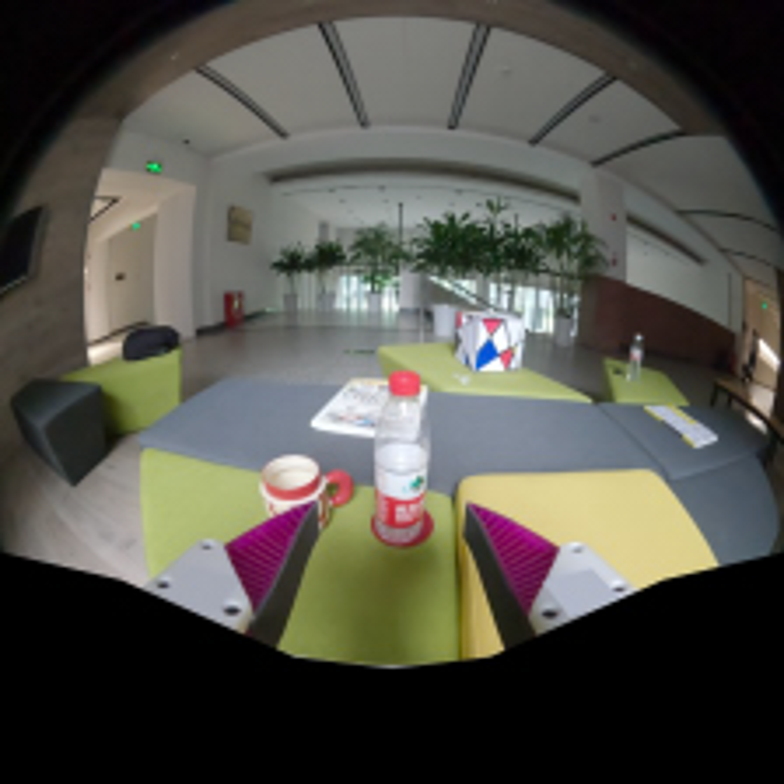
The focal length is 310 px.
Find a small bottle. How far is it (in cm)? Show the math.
Pixel: (400, 519)
Endpoints: (376, 458), (428, 458)
Span in the image = 428 - 376 = 52 px
Real span ≈ 5.8 cm
Distance from the camera = focal length · real span / span in the image = 310 · 5.8 / 52 = 34.6 cm
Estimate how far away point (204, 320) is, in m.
4.165
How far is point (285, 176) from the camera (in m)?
4.703
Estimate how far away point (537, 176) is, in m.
3.940
